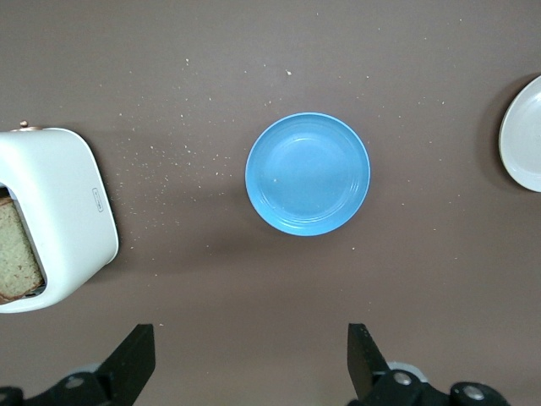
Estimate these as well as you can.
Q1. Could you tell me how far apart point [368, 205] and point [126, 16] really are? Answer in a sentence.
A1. I'd say 47.4 cm.

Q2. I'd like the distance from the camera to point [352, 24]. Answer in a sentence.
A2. That's 48.6 cm.

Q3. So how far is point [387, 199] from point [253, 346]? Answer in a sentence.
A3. It's about 37.0 cm.

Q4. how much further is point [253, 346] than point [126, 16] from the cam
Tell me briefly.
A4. About 15.1 cm further away.

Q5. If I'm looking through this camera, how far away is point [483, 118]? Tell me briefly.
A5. 52.7 cm, roughly.

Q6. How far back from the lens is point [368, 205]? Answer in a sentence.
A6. I'd say 55.8 cm.

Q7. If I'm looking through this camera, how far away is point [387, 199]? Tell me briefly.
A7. Roughly 55.7 cm.

